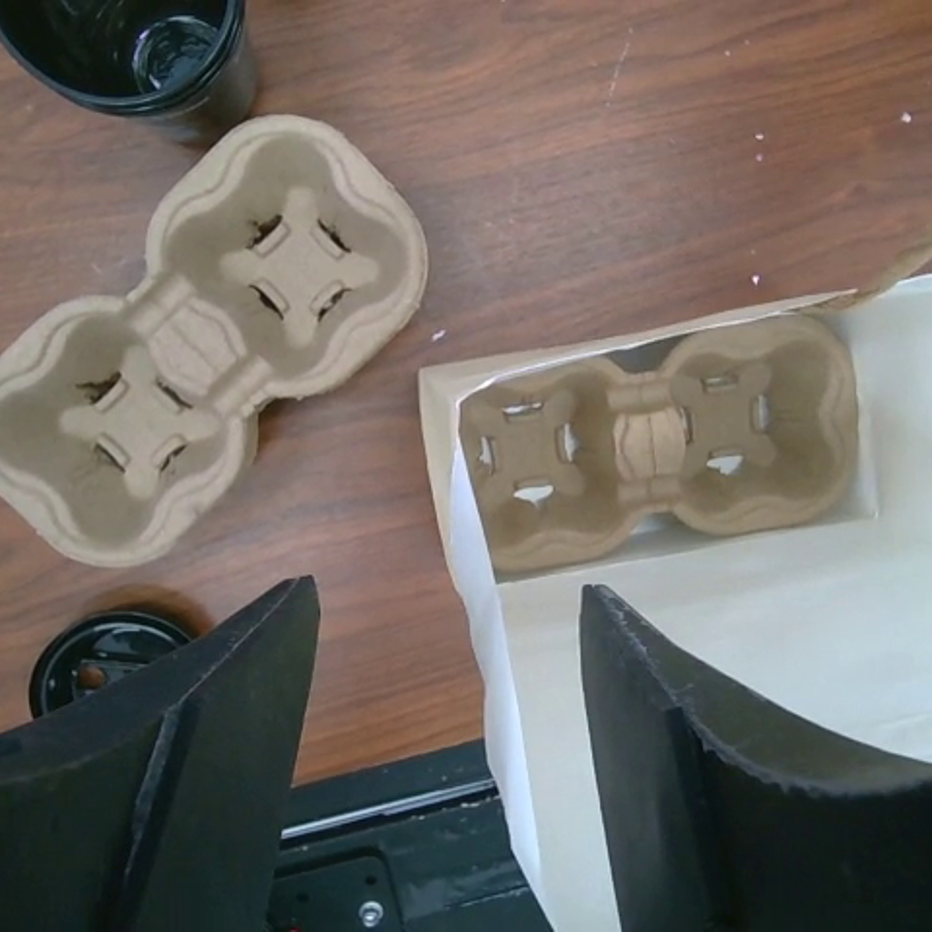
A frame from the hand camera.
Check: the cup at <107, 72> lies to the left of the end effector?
yep
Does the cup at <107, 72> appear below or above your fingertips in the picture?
The cup at <107, 72> appears above the fingertips in the picture.
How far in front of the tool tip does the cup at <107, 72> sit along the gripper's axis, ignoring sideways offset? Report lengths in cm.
Close to 27 cm.
